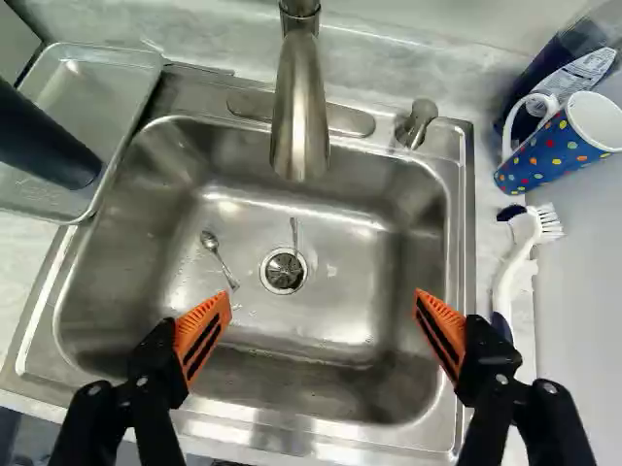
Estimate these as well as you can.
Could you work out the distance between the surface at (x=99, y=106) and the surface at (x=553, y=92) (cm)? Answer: About 69.7 centimetres.
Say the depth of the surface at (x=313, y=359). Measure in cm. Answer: About 49.1 centimetres.
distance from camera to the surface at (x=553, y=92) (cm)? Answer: About 29.4 centimetres.
